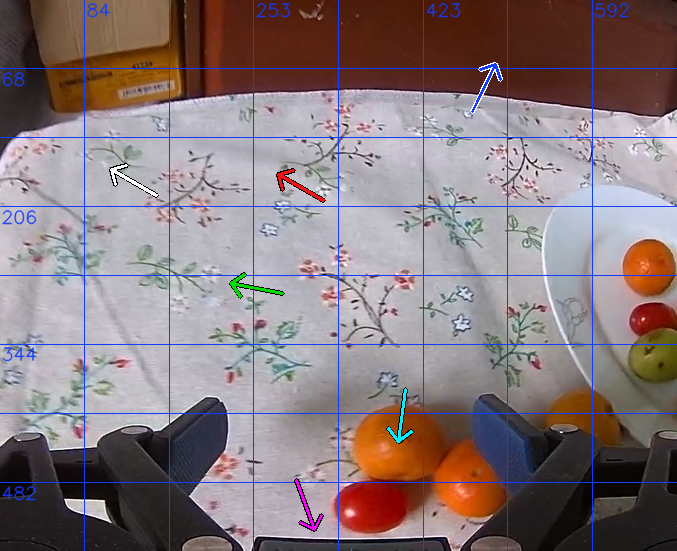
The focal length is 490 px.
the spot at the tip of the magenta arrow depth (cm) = 16.2
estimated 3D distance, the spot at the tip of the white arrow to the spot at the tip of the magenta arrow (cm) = 21.9
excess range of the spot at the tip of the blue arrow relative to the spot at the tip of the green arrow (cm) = 9.1
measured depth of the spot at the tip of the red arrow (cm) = 27.2
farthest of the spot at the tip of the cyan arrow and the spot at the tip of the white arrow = spot at the tip of the white arrow
